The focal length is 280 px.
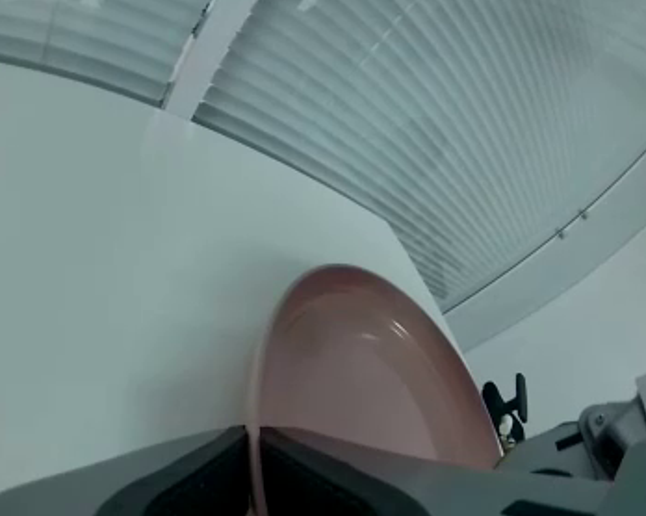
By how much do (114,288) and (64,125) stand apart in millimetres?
154

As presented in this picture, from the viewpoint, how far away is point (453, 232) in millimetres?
661

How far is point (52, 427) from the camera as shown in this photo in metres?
0.058

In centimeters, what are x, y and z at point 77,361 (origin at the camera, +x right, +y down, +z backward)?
(-9.6, 4.0, -7.8)

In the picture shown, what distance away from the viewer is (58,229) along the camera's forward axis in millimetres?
103

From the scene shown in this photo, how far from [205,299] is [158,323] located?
0.033 metres

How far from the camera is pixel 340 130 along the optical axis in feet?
1.265

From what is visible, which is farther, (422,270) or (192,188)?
(422,270)

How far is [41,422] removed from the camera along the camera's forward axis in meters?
0.056

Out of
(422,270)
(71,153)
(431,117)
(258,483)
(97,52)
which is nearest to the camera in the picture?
(258,483)

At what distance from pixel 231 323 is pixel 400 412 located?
0.147m

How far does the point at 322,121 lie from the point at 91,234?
325mm

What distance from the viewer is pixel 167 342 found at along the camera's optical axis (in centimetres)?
11.5

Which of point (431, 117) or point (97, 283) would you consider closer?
point (97, 283)

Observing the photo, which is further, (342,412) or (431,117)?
(431,117)

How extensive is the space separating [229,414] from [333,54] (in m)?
0.374

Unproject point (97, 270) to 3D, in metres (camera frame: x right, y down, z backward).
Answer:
(-0.109, 0.003, -0.108)

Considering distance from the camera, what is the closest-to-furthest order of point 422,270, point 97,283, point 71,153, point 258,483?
point 258,483
point 97,283
point 71,153
point 422,270

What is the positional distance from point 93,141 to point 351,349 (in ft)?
0.802

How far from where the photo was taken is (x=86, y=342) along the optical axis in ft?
0.281

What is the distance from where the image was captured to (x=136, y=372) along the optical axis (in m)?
0.095

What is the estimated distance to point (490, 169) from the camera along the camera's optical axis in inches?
21.22

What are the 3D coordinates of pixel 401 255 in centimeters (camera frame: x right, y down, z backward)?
(12.4, -0.5, -45.4)
